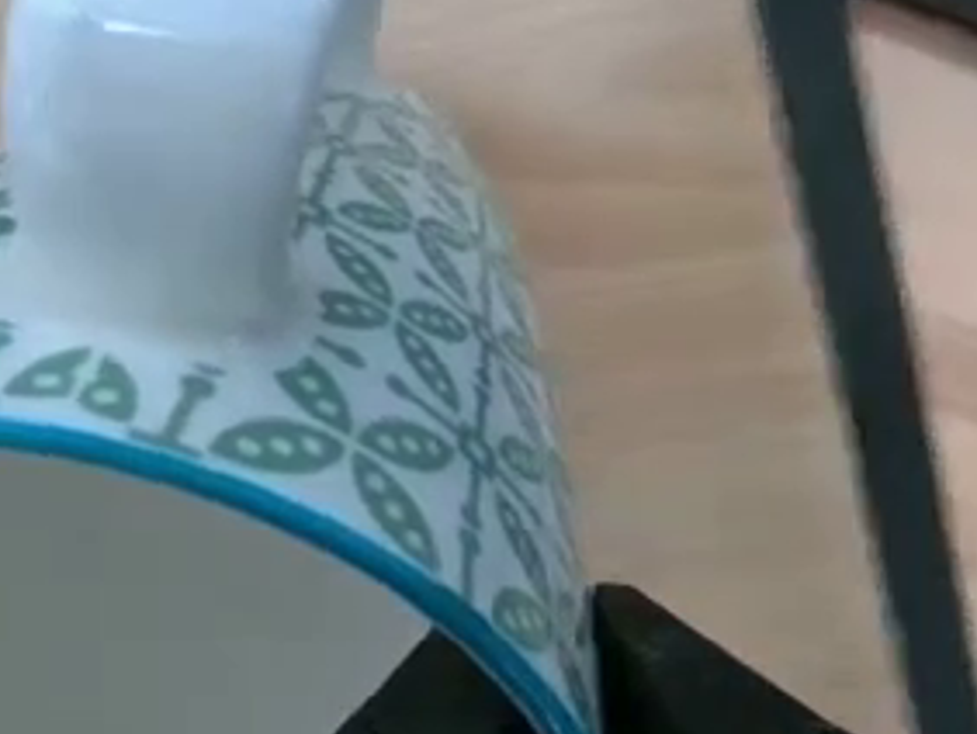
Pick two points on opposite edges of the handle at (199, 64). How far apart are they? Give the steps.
Physical size ~ 2.1 cm
Edges: (9, 32), (323, 85)
Apparent size = sqrt((323 - 9)**2 + (85 - 32)**2) = 318 px
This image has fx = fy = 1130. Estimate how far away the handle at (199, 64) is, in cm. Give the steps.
Depth = focal length * physical size / apparent size = 1130 * 2.1 / 318 = 7.5 cm
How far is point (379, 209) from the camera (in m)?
0.110
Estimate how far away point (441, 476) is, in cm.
8.4
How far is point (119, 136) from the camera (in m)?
0.074
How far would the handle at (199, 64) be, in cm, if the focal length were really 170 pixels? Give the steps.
Depth = focal length * physical size / apparent size = 170 * 2.1 / 318 = 1.1 cm
